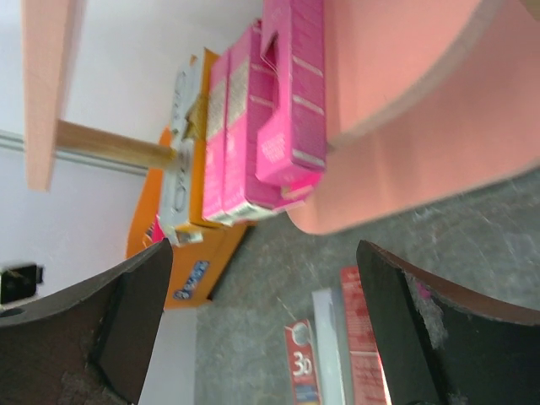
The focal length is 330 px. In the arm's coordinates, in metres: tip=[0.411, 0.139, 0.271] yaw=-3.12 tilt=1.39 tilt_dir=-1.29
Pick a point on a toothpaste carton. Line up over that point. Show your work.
Toothpaste carton: at (214, 170)
Where the gripper would land: (509, 287)
Gap right in the image: about -0.113 m
Gap up in the image: about 0.096 m
Image right, in the arm's axes = (cos(yaw), sin(yaw)) = (cos(-3.12), sin(-3.12)) = (-1.000, -0.022)
Image up, in the arm's axes = (-sin(yaw), cos(yaw)) = (0.022, -1.000)
Move = gap right * image right + gap up * image up = -0.113 * (-1.000, -0.022) + 0.096 * (0.022, -1.000) = (0.115, -0.094) m
Goal = tip + move = (0.411, 0.139) + (0.115, -0.094) = (0.526, 0.045) m
Distance to move = sqrt(0.115^2 + (-0.094)^2) = 0.149 m
Lined up before the move (within 0.02 m)? 0.149 >= 0.02, so no
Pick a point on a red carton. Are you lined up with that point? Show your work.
Red carton: at (299, 335)
Where the gripper would land: (509, 287)
Gap right in the image: about -0.247 m
Gap up in the image: about -0.035 m
Image right, in the arm's axes = (cos(yaw), sin(yaw)) = (cos(-3.12), sin(-3.12)) = (-1.000, -0.022)
Image up, in the arm's axes = (-sin(yaw), cos(yaw)) = (0.022, -1.000)
Move = gap right * image right + gap up * image up = -0.247 * (-1.000, -0.022) + (-0.035) * (0.022, -1.000) = (0.246, 0.040) m
Goal = tip + move = (0.411, 0.139) + (0.246, 0.040) = (0.657, 0.179) m
Distance to move = sqrt(0.246^2 + 0.040^2) = 0.249 m
Lined up (within 0.02 m)? 0.249 >= 0.02, so no
